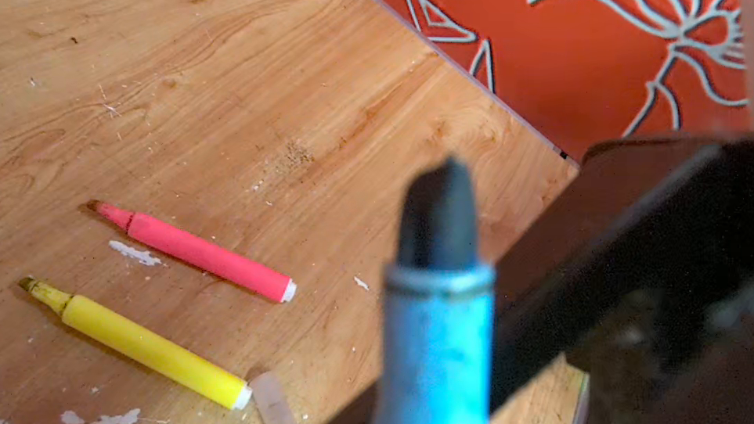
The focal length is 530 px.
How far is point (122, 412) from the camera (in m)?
0.258
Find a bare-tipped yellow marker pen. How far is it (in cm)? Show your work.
Position in the image: (100, 323)
Opposite edges: (20, 282), (248, 400)
Span in pixels = sqrt((248 - 20)**2 + (400 - 282)**2) = 257 px
True span ~ 12.4 cm
Depth = focal length * true span / span in pixels = 530 * 12.4 / 257 = 25.6 cm
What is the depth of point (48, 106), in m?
0.321
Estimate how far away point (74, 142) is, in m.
0.318
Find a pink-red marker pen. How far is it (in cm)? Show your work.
Position in the image: (147, 228)
Opposite edges: (91, 205), (293, 294)
Span in pixels = sqrt((293 - 91)**2 + (294 - 205)**2) = 221 px
True span ~ 12.1 cm
Depth = focal length * true span / span in pixels = 530 * 12.1 / 221 = 29.0 cm
